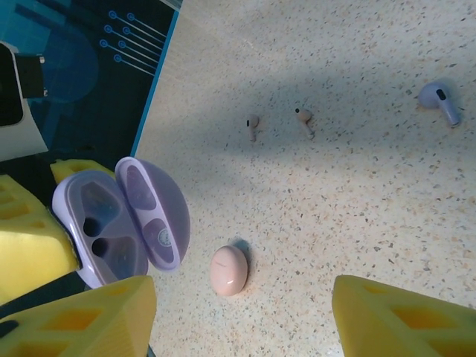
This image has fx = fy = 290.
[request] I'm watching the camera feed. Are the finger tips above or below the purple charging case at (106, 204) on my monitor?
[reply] below
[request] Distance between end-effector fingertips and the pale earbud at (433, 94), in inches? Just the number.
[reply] 6.8
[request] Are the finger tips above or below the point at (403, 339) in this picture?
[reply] above
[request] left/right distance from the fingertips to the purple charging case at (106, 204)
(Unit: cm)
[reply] 5.3 left
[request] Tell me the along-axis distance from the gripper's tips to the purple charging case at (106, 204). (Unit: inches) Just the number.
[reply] 1.1
